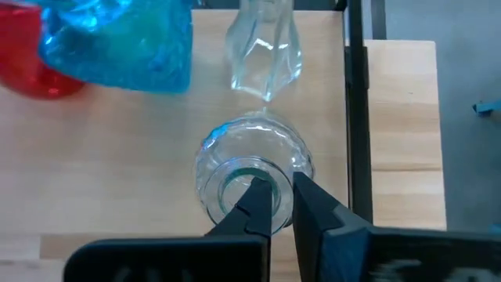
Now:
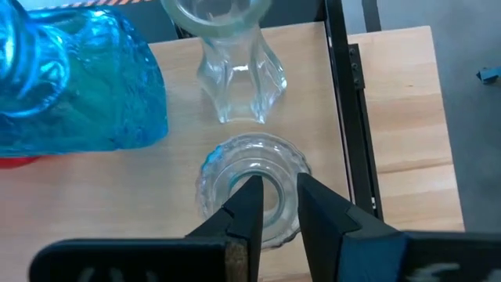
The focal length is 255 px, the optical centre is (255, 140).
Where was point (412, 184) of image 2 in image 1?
[403, 185]
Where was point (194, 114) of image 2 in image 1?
[214, 77]
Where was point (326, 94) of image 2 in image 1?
[336, 75]
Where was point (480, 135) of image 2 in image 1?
[470, 165]
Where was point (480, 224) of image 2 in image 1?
hidden
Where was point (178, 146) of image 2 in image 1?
[195, 104]
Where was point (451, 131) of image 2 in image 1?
[443, 157]
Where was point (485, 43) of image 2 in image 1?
[484, 77]
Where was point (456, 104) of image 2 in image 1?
[451, 132]
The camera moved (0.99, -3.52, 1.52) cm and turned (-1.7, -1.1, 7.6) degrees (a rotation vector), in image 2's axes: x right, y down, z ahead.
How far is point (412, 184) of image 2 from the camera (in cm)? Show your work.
Match in image 1: (403, 185)
Lens distortion: small
Without the rotation = (403, 185) rotated by (1.7, 1.1, -7.6) degrees = (413, 157)
Disparity in y = 157 - 184 = -27 px
Pixels from centre = 157 - 140 = 17 px
Depth = (focal length * move down - pixels from centre * move ahead) / disparity = (255 * (-3.52) - 17 * 1.52) / (-27) = (-897.6 - 25.84) / (-27) = -923.44 / (-27) = 34.2 cm
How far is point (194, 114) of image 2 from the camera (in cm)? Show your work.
Match in image 1: (214, 77)
Lens distortion: small
Without the rotation = (214, 77) rotated by (1.7, 1.1, -7.6) degrees = (210, 75)
Disparity in y = 75 - 114 = -39 px
Pixels from centre = 75 - 140 = -65 px
Depth = (focal length * move down - pixels from centre * move ahead) / disparity = (255 * (-3.52) - (-65) * 1.52) / (-39) = (-897.6 - (-98.8)) / (-39) = -798.8 / (-39) = 20.5 cm
